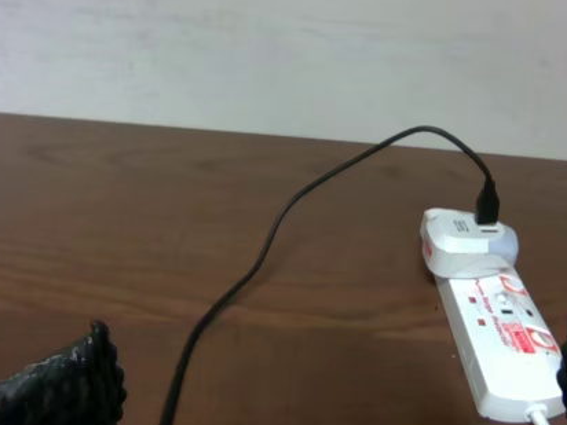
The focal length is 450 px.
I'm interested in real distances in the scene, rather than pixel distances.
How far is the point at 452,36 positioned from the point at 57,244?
0.486 metres

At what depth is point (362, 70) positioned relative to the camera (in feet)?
1.846

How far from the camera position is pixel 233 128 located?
24.48 inches

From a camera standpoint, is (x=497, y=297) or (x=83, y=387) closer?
(x=83, y=387)

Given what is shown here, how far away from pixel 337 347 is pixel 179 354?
0.105 metres

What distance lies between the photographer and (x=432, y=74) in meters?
0.556

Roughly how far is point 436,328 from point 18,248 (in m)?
0.348

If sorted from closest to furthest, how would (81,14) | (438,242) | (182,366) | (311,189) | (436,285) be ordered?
1. (182,366)
2. (438,242)
3. (436,285)
4. (311,189)
5. (81,14)

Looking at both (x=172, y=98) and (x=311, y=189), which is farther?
(x=172, y=98)

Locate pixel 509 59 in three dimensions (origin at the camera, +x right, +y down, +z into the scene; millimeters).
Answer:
(288, -194, 535)

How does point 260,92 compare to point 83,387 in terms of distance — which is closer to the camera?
point 83,387

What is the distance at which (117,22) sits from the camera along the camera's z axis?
563 millimetres

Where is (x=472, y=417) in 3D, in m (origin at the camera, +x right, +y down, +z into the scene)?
(0.114, 0.124, 0.259)

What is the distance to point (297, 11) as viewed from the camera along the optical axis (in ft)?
1.755

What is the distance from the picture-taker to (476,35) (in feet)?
1.721

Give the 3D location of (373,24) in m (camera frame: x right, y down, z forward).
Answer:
(0.111, -0.230, 0.533)

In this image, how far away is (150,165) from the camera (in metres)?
0.533

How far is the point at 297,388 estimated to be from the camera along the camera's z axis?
10.96 inches

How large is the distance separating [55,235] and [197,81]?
0.275 meters

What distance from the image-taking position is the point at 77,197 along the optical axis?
1.552ft

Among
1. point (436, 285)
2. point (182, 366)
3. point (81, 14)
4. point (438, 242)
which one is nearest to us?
point (182, 366)

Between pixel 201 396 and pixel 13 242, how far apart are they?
0.784 feet

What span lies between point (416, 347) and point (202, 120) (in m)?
0.433
